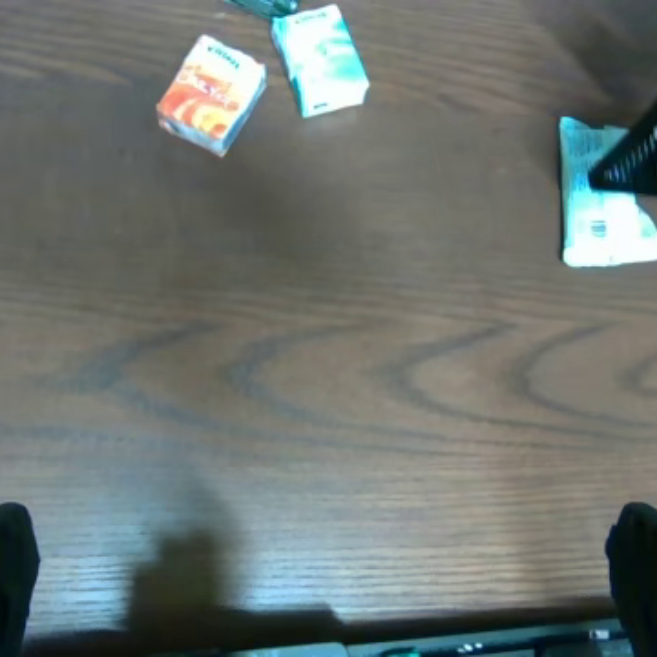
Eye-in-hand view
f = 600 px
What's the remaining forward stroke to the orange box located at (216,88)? about 14.9 in
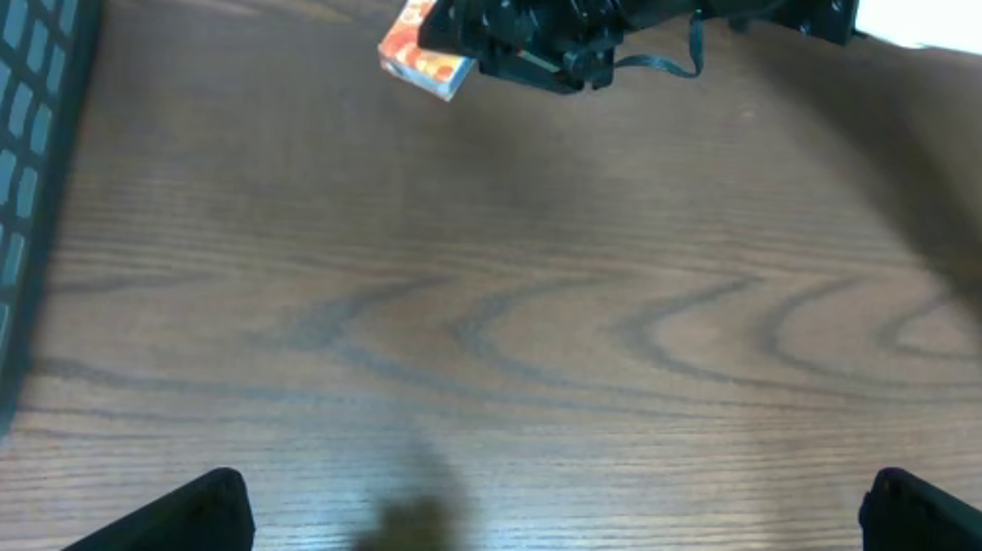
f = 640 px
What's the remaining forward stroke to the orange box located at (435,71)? about 14.1 in
